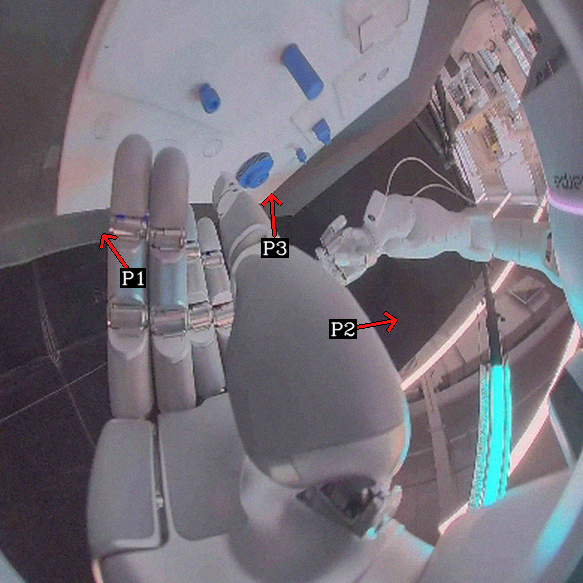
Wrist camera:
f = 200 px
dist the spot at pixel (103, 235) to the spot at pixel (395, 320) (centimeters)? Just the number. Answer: 128.7
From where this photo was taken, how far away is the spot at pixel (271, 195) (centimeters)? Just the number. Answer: 45.1
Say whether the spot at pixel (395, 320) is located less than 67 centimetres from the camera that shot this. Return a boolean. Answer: false
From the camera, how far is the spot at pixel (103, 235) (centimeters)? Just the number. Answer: 17.4
